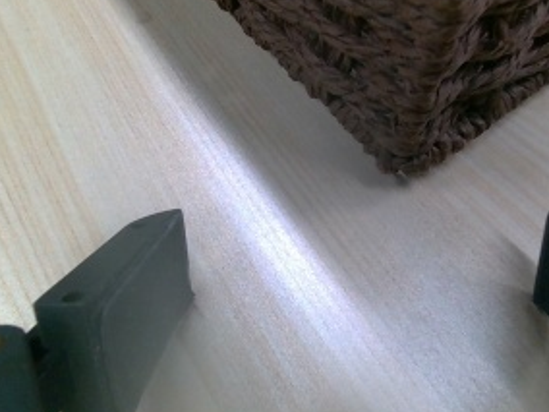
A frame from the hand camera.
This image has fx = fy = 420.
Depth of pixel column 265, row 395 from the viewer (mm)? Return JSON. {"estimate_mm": 100}
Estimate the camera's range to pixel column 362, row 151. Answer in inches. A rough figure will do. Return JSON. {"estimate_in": 5}
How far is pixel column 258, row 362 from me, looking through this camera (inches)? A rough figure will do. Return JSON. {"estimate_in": 4}
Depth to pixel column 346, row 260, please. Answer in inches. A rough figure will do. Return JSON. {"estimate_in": 4}
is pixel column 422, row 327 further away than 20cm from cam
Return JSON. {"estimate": false}
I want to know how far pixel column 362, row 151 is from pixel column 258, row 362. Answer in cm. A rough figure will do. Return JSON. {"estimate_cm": 7}
